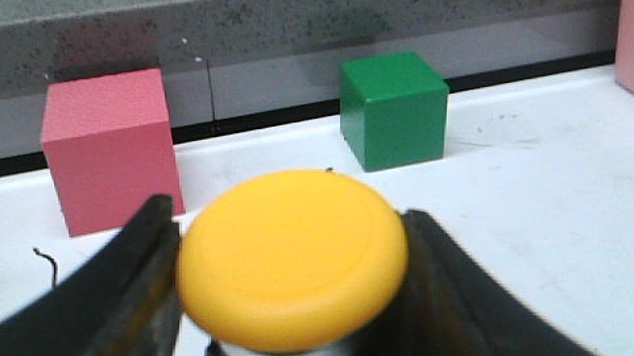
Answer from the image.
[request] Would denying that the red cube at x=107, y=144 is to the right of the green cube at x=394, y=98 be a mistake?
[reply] no
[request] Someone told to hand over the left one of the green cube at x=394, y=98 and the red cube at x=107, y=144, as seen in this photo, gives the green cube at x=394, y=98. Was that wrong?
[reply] yes
